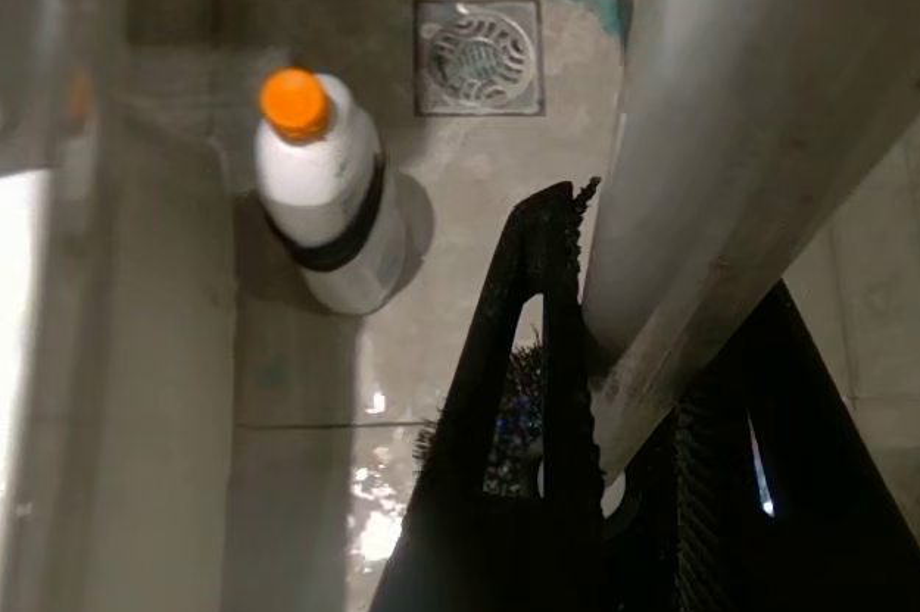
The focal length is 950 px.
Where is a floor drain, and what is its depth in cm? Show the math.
Pixel: (477, 56)
Opposite edges: (417, 56), (540, 56)
Size in the image = 540 - 417 = 123 px
Physical size ≈ 10.1 cm
Depth = focal length · physical size / size in the image = 950 · 10.1 / 123 = 78.0 cm
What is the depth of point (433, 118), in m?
0.755
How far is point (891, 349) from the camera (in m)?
0.711
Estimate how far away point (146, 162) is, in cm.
56.1
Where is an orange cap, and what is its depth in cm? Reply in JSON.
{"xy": [295, 105], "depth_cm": 45.8}
